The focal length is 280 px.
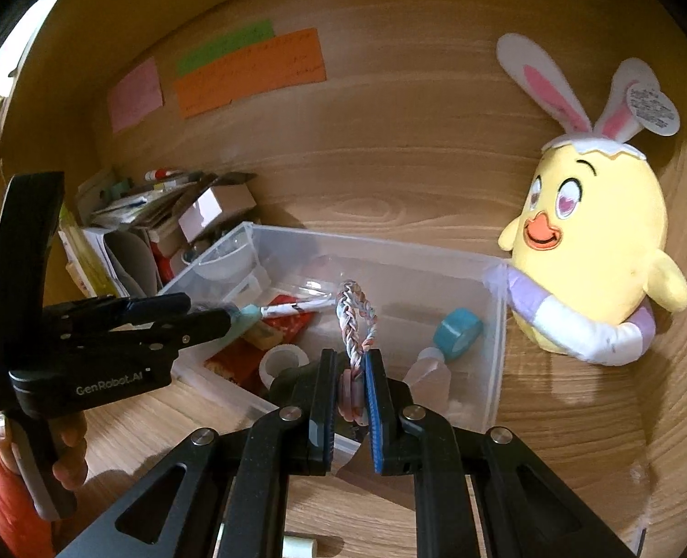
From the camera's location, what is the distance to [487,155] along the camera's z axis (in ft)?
0.78

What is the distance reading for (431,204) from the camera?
0.952ft

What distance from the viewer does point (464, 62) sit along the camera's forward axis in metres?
0.19

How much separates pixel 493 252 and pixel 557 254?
0.495 ft

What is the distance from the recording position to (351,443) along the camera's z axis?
0.10 metres

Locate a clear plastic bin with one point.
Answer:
[494, 332]

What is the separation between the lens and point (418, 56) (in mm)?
197

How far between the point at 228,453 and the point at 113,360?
0.07 m

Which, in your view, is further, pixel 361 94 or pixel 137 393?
pixel 361 94

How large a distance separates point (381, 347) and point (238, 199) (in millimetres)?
236

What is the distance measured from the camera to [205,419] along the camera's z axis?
0.636 feet

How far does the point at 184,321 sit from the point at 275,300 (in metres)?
0.15

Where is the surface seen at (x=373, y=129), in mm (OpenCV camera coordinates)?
(30, -152, 258)

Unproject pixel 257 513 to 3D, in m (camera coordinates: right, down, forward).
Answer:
(-0.017, 0.045, 0.038)

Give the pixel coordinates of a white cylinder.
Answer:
[299,548]

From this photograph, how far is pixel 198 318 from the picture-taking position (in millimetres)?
149

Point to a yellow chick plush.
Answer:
[594,259]

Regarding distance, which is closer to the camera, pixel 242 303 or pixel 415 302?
pixel 415 302

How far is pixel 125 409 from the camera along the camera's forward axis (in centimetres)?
20.0

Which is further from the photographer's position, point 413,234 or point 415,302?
point 413,234
